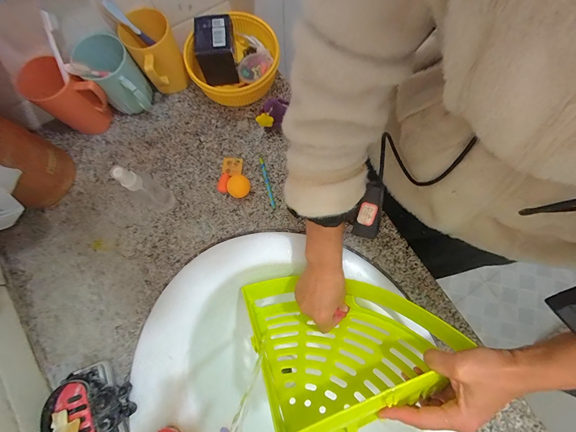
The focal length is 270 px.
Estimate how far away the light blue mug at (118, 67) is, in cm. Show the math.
Endpoints: (86, 37), (141, 113)
True span ≈ 16.1 cm
Span in pixels = √((141 - 86)² + (113 - 37)²) = 94 px
Depth = focal length · true span / span in pixels = 270 · 16.1 / 94 = 46.2 cm
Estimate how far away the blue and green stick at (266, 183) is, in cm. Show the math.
Endpoints: (260, 157), (274, 209)
True span ≈ 9.6 cm
Span in pixels = √((274 - 260)² + (209 - 157)²) = 54 px
Depth = focal length · true span / span in pixels = 270 · 9.6 / 54 = 48.0 cm
